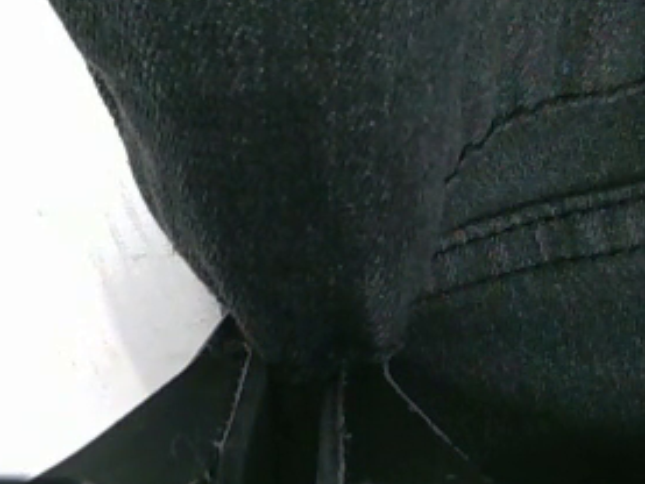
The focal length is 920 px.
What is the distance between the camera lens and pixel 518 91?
138mm

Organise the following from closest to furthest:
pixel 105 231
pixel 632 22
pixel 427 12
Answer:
1. pixel 427 12
2. pixel 632 22
3. pixel 105 231

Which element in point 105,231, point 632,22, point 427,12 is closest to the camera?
point 427,12

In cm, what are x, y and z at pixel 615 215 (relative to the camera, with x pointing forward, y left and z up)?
(14.3, -4.6, 0.4)

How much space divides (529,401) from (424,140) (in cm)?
6.3

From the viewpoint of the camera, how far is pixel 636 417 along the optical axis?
0.151m

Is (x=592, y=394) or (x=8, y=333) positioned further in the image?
(x=8, y=333)

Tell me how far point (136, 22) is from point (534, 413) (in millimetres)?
98

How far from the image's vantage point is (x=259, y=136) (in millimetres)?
93

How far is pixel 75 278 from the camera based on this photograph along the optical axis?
18.4 cm

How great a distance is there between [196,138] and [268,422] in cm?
3.0

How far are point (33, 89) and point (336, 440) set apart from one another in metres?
0.109

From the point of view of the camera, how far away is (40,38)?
0.168 meters

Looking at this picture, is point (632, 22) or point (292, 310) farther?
point (632, 22)

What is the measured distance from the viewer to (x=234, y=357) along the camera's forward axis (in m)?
0.114

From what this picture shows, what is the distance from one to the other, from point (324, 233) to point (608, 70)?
61 millimetres

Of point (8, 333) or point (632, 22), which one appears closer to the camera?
point (632, 22)

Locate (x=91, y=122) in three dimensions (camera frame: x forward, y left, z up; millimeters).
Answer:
(173, 44, 23)

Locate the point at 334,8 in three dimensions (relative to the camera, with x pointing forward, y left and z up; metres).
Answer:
(0.084, -0.001, 0.021)

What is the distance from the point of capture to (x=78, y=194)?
0.178m

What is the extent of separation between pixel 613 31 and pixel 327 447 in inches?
3.27

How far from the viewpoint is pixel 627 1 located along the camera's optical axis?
0.135 meters

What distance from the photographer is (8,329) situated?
0.186 meters
